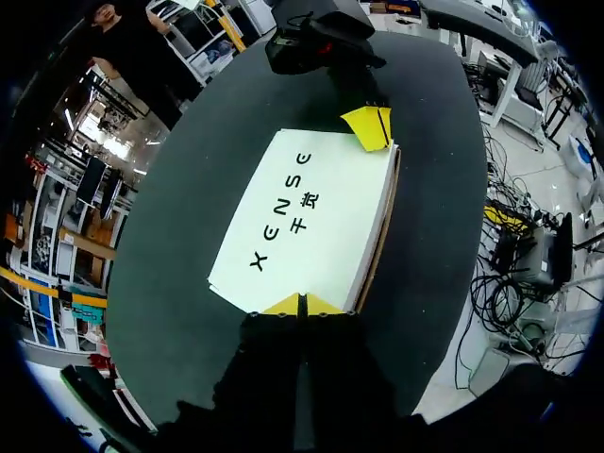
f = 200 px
the spot at <429, 315> camera range ... 0.146 m
distance from camera to the spot at <386, 165> ... 0.159 m
the spot at <180, 355> distance to camera ... 0.211 m
